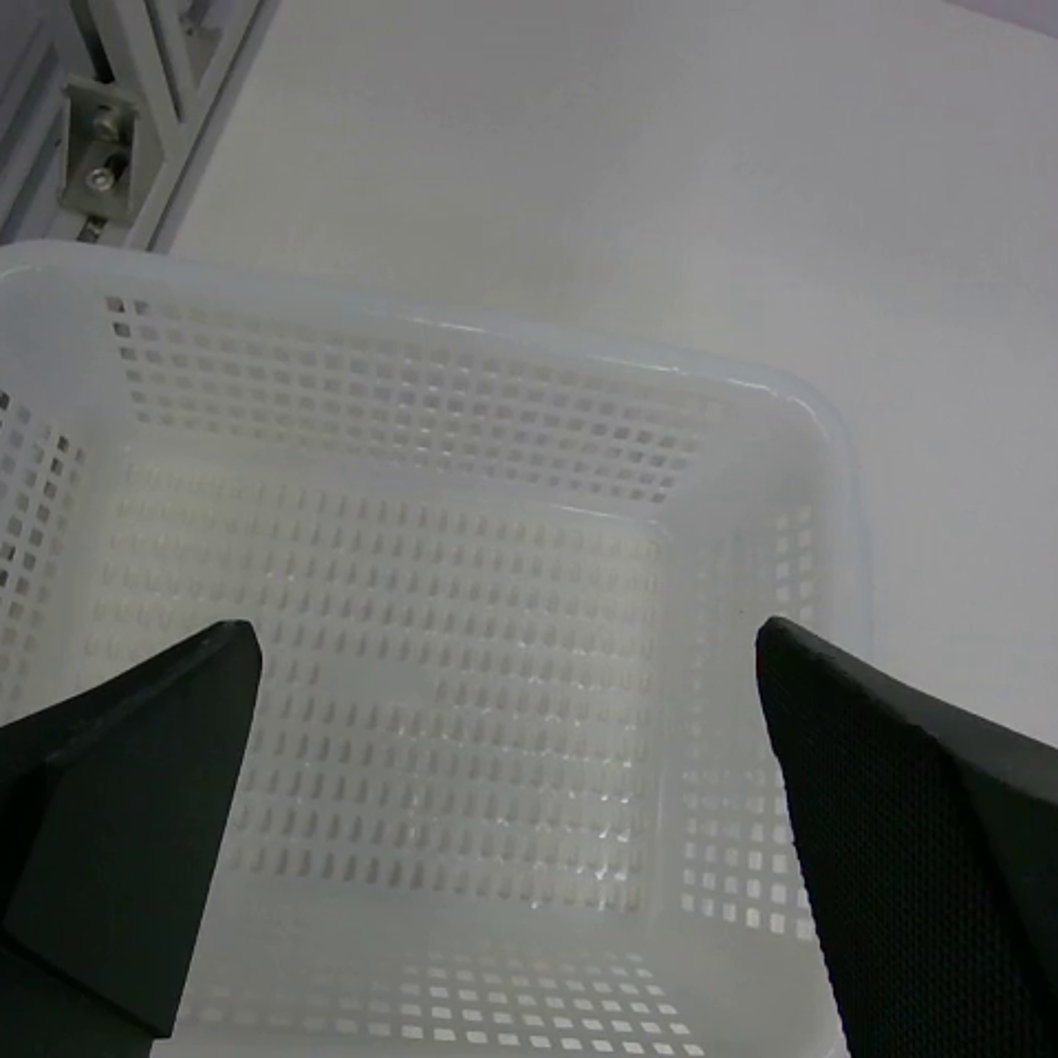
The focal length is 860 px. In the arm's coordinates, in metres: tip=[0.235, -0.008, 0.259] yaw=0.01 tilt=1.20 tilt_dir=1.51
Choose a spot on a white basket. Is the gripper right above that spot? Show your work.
White basket: at (505, 541)
Spot straight below the gripper: (410, 750)
Gap right in the image ≈ 0.042 m
Gap up in the image ≈ 0.098 m
Image right, in the arm's axes = (cos(yaw), sin(yaw)) = (cos(0.01), sin(0.01)) = (1.000, 0.010)
Image up, in the arm's axes = (-sin(yaw), cos(yaw)) = (-0.010, 1.000)
Move = gap right * image right + gap up * image up = 0.042 * (1.000, 0.010) + 0.098 * (-0.010, 1.000) = (0.041, 0.098) m
Goal = tip + move = (0.235, -0.008) + (0.041, 0.098) = (0.276, 0.090) m
Length of the move = sqrt(0.041^2 + 0.098^2) = 0.106 m
Lined up (within 0.02 m)? 0.106 >= 0.02, so no
